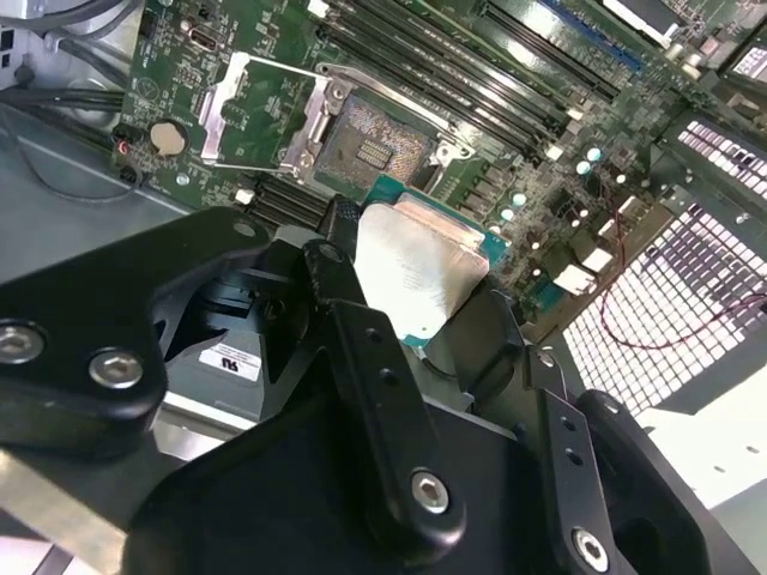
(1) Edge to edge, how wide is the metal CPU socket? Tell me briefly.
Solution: Measured across, the metal CPU socket comes to 5.6 cm.
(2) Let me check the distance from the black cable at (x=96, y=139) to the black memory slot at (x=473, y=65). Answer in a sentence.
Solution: Between the black cable at (x=96, y=139) and the black memory slot at (x=473, y=65), the distance is 23.9 cm.
